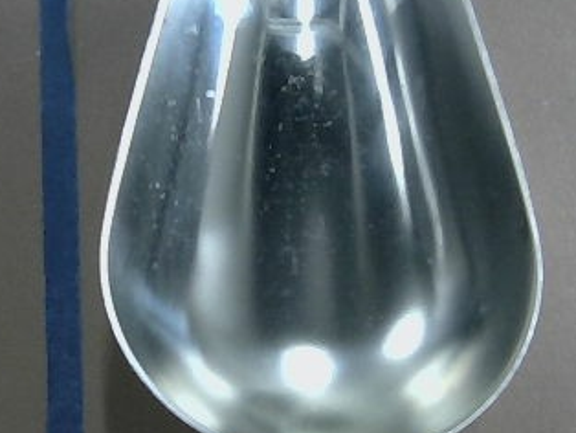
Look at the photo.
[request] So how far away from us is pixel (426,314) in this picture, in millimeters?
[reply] The camera is 216 mm from pixel (426,314).
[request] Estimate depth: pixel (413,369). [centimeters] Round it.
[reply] That's 21 cm.
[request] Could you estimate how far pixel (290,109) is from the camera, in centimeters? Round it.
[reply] That's 23 cm.
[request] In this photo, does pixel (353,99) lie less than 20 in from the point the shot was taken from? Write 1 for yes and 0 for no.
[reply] 1
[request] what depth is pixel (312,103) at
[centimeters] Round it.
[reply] Roughly 23 cm.
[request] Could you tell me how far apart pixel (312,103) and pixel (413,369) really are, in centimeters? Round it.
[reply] Roughly 8 cm in a straight line.
